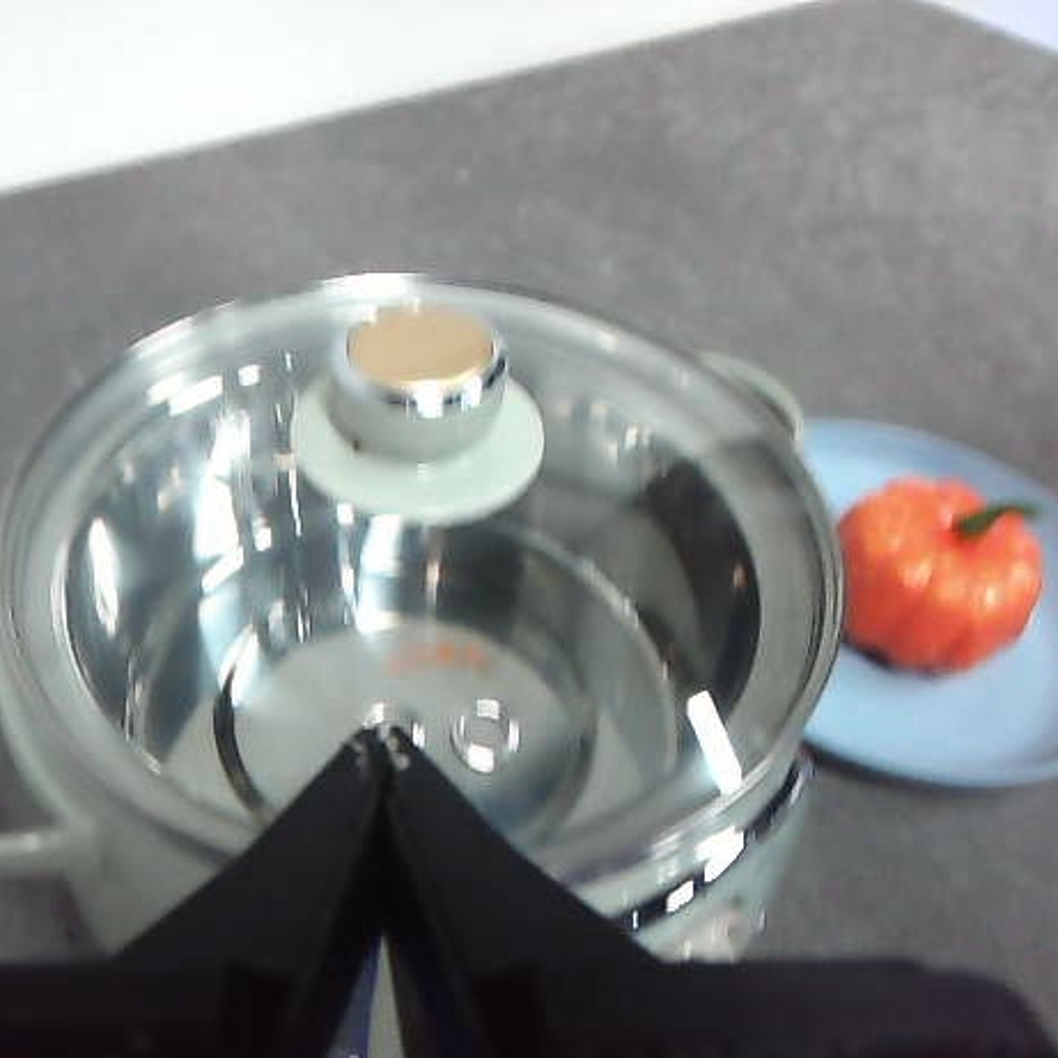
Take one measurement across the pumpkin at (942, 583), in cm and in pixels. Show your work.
Physical span ≈ 8.1 cm
Edges: (942, 480), (942, 673)
Span in pixels = 673 - 480 = 193 px
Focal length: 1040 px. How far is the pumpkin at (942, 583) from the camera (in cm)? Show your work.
Distance from the camera = focal length · physical span / span in pixels = 1040 · 8.1 / 193 = 43.6 cm
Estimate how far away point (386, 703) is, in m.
0.398
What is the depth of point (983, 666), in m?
0.434
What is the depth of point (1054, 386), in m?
0.573
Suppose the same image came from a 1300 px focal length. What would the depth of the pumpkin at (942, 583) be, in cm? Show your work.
Distance from the camera = focal length · physical span / span in pixels = 1300 · 8.1 / 193 = 54.6 cm
